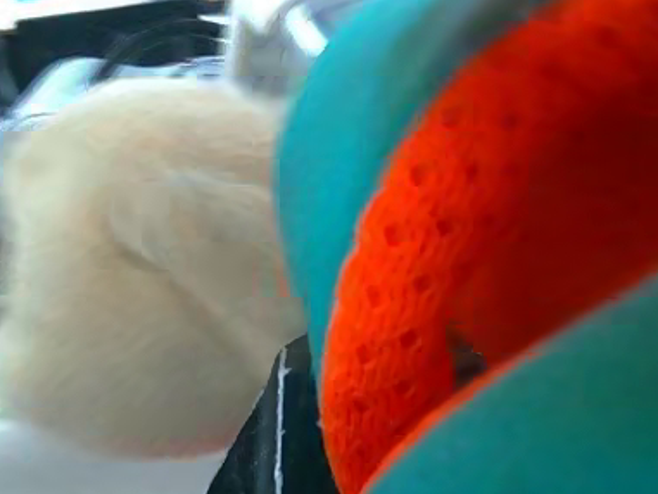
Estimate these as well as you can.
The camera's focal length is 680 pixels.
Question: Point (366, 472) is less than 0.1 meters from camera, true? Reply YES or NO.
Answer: YES

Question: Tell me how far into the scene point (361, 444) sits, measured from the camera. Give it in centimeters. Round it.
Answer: Maybe 6 centimeters.

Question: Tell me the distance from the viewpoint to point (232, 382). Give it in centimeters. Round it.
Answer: That's 9 centimeters.

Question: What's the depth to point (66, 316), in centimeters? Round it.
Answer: About 10 centimeters from the camera.

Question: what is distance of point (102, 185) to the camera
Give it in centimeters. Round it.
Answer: That's 9 centimeters.

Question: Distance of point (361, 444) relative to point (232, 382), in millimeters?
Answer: About 36 millimeters.

